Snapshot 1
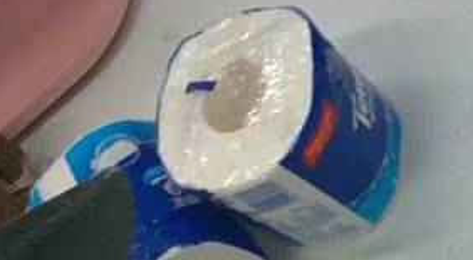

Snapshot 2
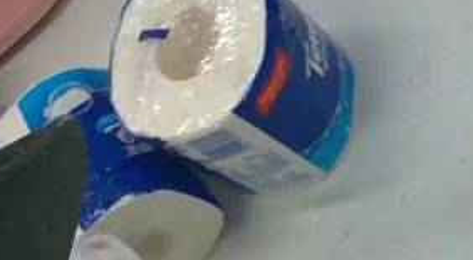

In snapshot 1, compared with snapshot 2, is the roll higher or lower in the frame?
lower

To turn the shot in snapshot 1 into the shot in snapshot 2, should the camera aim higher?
no

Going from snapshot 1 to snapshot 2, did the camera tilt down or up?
down

